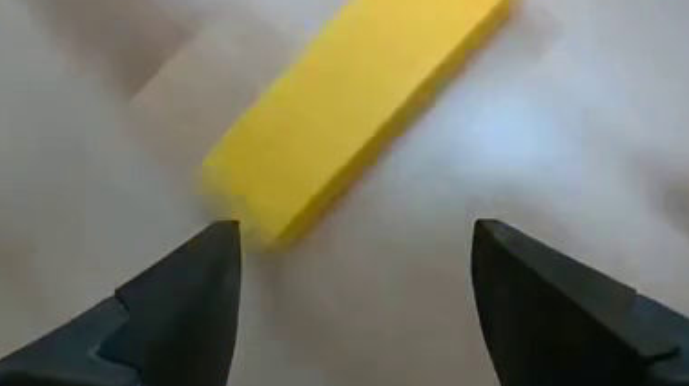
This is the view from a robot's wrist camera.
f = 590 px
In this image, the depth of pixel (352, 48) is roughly 12 centimeters.
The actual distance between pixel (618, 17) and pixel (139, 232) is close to 12 centimeters.
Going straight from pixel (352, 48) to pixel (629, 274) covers 7 centimeters.
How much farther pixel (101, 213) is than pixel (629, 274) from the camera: 2 centimeters.
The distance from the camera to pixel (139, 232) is 15 centimeters.
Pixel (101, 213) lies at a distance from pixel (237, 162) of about 5 centimeters.
